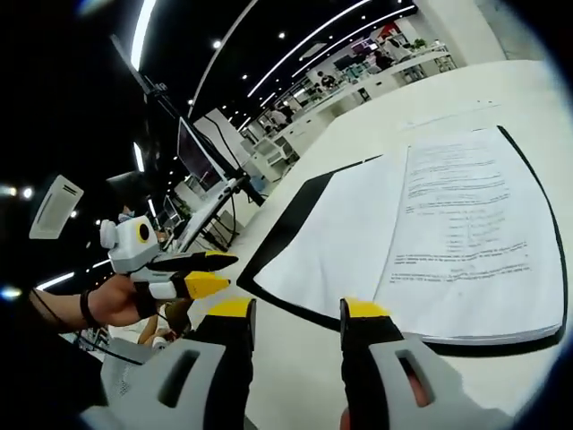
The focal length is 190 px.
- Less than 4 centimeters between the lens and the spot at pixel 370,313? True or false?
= False
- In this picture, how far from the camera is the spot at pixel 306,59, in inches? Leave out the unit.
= 167.0
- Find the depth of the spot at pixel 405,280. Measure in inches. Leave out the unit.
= 5.4
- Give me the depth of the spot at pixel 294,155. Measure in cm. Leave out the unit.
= 323.7
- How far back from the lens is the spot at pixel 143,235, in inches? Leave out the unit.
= 7.8
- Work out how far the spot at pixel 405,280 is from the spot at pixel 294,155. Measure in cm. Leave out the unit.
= 332.1
